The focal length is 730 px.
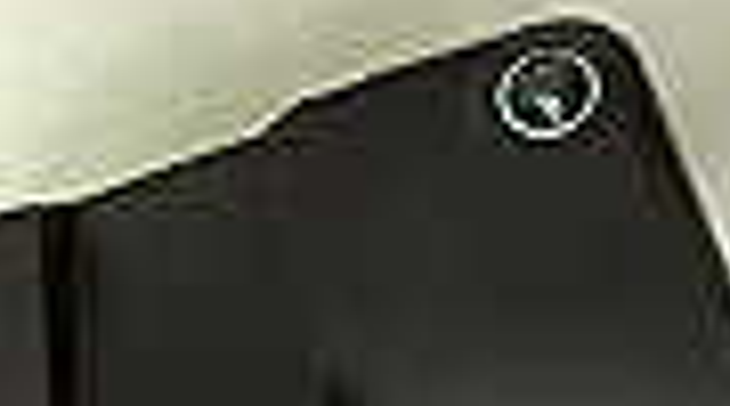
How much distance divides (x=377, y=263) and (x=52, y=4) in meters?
0.673

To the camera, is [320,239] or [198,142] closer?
[320,239]

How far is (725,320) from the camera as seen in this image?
39.0cm

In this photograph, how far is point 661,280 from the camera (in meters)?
0.403

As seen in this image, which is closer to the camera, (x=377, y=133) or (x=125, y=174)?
(x=377, y=133)

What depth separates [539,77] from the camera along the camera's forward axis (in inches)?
17.19

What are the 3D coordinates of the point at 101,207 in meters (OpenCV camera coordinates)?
(-0.209, 0.002, 0.563)

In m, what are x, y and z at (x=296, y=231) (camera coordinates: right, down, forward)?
(-0.043, 0.018, 0.450)

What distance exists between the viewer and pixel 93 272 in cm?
54.0

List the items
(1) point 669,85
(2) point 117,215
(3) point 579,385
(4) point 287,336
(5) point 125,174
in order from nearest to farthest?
(3) point 579,385
(4) point 287,336
(2) point 117,215
(1) point 669,85
(5) point 125,174

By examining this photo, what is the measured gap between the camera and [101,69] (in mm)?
859

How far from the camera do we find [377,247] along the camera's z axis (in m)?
0.436

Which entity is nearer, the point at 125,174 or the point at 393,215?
the point at 393,215

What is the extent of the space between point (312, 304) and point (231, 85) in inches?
17.53

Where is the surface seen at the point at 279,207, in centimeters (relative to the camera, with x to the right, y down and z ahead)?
(-5.4, 0.3, 45.9)

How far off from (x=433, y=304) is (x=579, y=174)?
0.106m

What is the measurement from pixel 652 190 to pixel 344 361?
7.43 inches

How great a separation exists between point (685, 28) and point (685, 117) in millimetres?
84

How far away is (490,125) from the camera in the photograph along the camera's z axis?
1.455ft

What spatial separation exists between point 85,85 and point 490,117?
58.8cm

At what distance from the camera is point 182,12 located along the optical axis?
0.851m

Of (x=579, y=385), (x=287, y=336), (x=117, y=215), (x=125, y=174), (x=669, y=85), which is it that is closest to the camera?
(x=579, y=385)

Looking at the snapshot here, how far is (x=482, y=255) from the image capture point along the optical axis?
1.389ft
